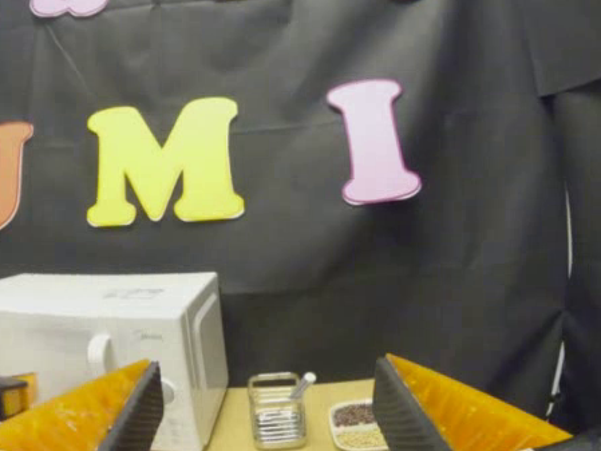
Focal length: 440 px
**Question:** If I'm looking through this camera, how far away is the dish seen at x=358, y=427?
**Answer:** 21.9 inches

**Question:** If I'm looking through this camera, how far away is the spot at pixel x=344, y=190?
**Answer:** 32.3 inches

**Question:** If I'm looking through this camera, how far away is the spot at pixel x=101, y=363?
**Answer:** 16.7 inches

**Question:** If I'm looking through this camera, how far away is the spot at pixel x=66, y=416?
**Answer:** 3.9 inches

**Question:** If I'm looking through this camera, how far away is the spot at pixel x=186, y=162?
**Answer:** 32.4 inches

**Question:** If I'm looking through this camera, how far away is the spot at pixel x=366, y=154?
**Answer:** 32.4 inches

